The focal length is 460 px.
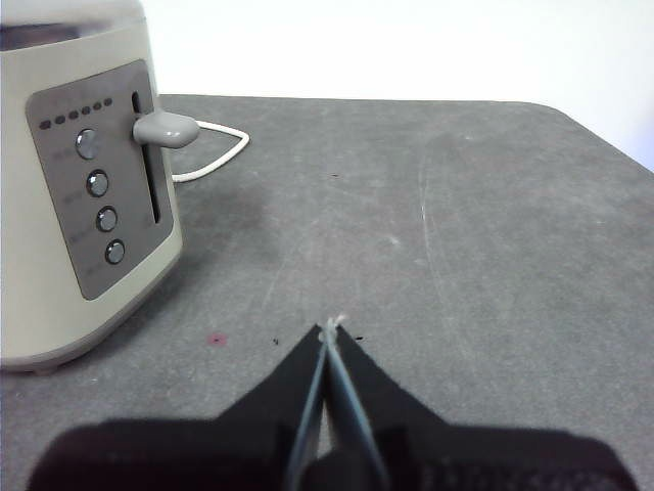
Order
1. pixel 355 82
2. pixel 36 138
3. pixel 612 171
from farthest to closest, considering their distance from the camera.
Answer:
pixel 355 82 > pixel 612 171 > pixel 36 138

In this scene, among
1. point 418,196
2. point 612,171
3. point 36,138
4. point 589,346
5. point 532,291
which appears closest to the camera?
point 36,138

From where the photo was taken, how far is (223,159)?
0.510 meters

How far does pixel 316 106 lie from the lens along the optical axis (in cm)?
69.3

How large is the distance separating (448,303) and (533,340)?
5.9 cm

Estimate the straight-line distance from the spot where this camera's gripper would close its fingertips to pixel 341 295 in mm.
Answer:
195

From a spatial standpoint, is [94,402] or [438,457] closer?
[438,457]

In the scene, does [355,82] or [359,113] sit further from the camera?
[355,82]

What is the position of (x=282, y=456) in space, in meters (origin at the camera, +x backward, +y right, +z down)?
(-0.064, -0.007, 0.030)

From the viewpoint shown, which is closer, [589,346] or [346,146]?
[589,346]

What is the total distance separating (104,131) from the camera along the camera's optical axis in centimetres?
22.8

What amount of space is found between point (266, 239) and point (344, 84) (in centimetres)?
42.9

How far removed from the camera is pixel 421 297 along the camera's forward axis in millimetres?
331

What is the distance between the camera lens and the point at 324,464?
0.097 meters

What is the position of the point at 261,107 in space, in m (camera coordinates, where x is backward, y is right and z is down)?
(-0.681, -0.109, -0.201)

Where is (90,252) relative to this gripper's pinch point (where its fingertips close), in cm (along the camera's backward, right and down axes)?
(-10.2, -12.4, -2.2)

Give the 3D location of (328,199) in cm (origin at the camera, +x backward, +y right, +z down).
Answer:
(-44.9, -0.6, -4.3)

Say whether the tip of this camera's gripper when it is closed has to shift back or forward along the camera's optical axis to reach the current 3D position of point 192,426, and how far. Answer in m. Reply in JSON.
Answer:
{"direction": "back", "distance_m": 0.077}

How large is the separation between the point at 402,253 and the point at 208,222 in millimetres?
170

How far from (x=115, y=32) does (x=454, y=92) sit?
612 millimetres

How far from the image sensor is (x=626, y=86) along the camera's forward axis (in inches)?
29.03

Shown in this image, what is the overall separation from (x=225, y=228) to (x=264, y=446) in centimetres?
35.3

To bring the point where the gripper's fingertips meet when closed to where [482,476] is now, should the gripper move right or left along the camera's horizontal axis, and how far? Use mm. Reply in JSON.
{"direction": "right", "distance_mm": 17}

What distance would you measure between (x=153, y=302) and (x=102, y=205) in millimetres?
97

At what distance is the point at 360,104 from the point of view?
0.714 m

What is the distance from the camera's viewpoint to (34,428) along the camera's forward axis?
0.231 meters

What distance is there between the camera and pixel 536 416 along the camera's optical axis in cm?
25.1
